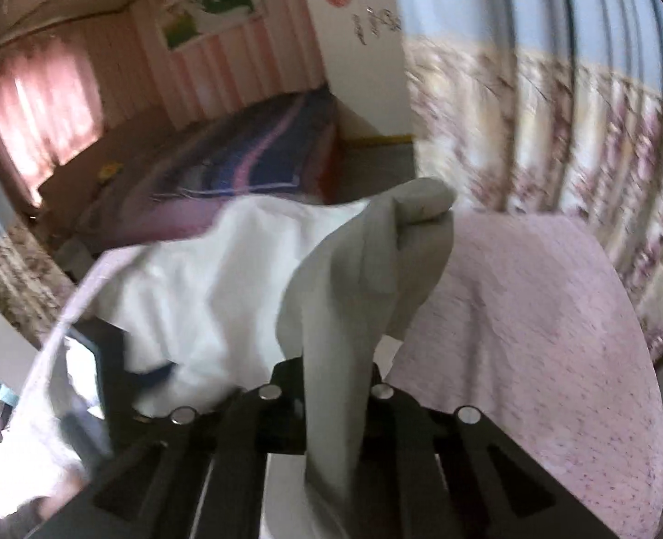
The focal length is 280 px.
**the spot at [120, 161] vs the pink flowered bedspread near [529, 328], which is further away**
the spot at [120, 161]

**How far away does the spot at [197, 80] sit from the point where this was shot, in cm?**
244.4 cm

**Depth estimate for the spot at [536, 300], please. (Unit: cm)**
24.3 cm

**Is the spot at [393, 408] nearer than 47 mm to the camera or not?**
no

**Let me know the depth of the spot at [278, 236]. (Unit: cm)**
28.7 cm

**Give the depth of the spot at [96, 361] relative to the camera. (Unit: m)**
0.118 m

